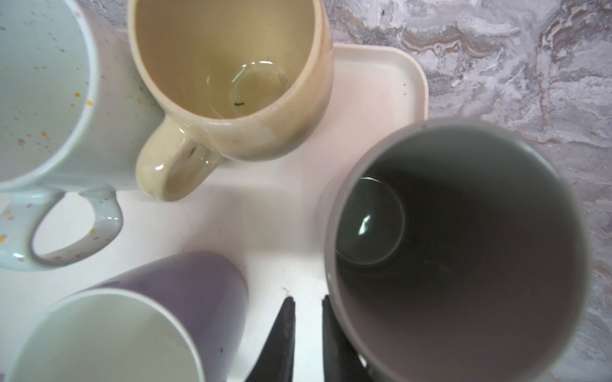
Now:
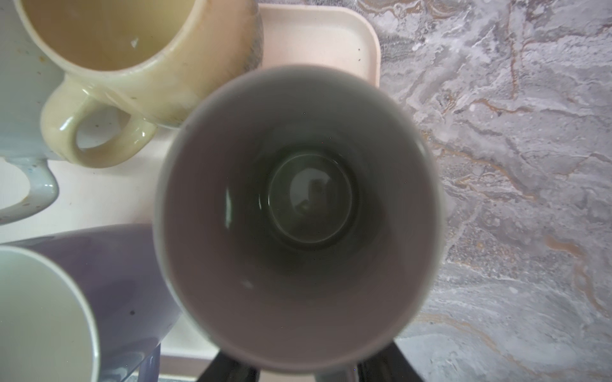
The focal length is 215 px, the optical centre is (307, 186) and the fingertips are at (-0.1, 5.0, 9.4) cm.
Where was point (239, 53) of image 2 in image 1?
[325, 96]
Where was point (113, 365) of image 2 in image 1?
out of view
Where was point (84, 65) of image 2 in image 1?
[197, 112]
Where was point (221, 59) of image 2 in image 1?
[314, 104]
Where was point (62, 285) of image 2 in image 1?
[167, 322]
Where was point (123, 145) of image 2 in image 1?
[193, 177]
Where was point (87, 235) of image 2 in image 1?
[165, 268]
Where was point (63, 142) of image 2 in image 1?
[157, 181]
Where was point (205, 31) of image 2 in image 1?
[311, 83]
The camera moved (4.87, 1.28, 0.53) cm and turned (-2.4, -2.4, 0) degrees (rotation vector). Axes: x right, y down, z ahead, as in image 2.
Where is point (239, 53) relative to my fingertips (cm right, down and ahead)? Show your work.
Match in image 1: (325, 96)
Lens distortion: small
With the camera's turn undone = (325, 96) rotated by (2.4, 2.4, 0) degrees = (335, 85)
Disparity in x = 335 − 239 = 96 px
Pixels from centre = 335 − 307 = 28 px
Depth = (focal length × move right − pixels from centre × move ahead) / disparity = (215 × 4.87 − 28 × 0.53) / 96 = (1047.05 − 14.84) / 96 = 1032.21 / 96 = 10.8 cm
Right of the camera ≈ -3.4 cm
Down from the camera ≈ -6.3 cm
From the fingertips = (right, down, depth) − fingertips = (-3.4, -6.3, 10.8) − (-0.1, 5.0, 9.4) = (-3.3, -11.3, 1.4) cm
Between the fingers? no
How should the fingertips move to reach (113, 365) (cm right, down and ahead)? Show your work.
Match in image 1: out of view, so can't triangulate
Depth by eye ≈ 9.7 cm
Right of the camera ≈ -8.8 cm
Down from the camera ≈ 7.6 cm
From the fingertips = (right, down, depth) − fingertips = (-8.8, 7.6, 9.7) − (-0.1, 5.0, 9.4) = (-8.7, 2.6, 0.3) cm
Between the fingers? no
